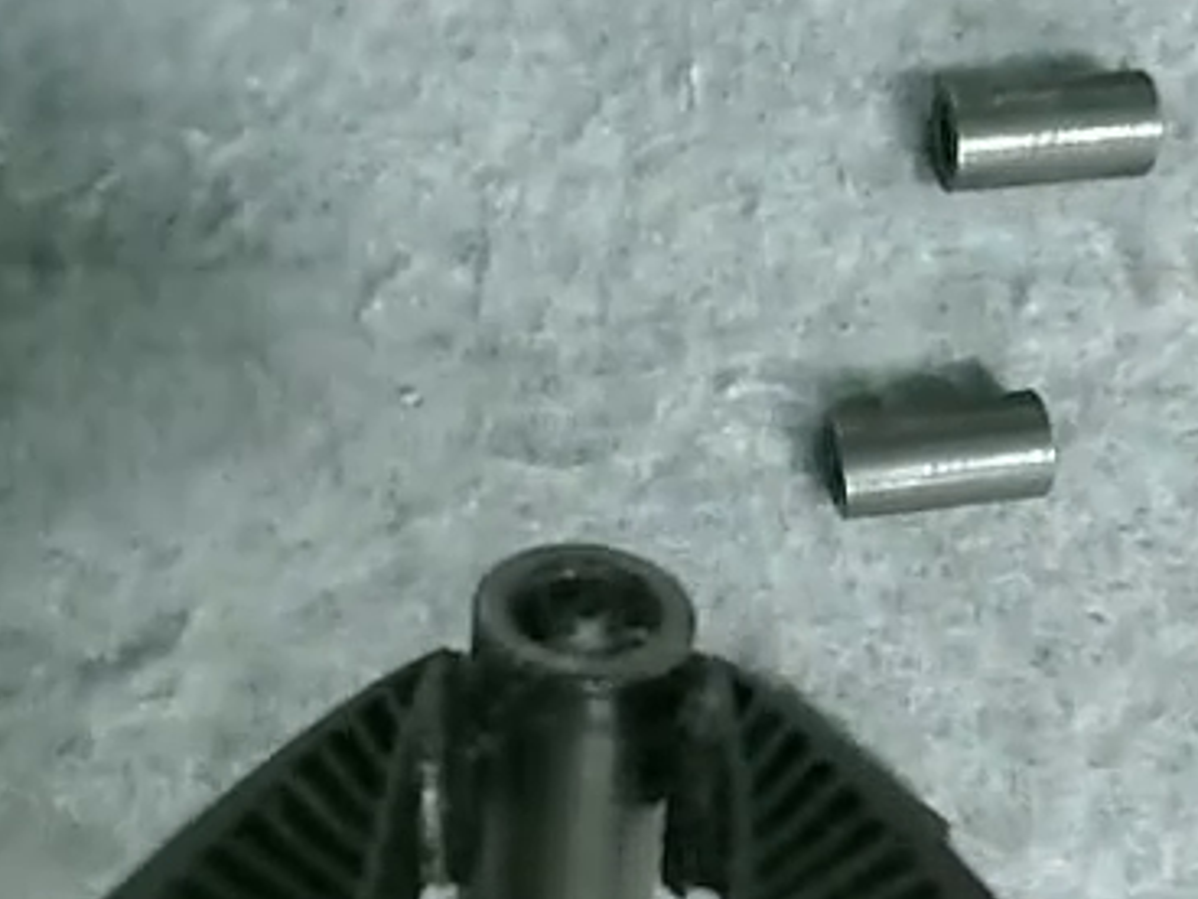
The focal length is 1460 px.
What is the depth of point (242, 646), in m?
0.239
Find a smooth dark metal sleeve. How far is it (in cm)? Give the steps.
Pixel: (1098, 125)
Edges: (1047, 87), (1049, 181)
Span in pixels = √((1049 - 1047)² + (181 - 87)²) = 94 px
Physical span ≈ 1.5 cm
Distance = focal length · physical span / span in pixels = 1460 · 1.5 / 94 = 23.3 cm
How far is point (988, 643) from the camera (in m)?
0.242
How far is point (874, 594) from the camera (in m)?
0.243
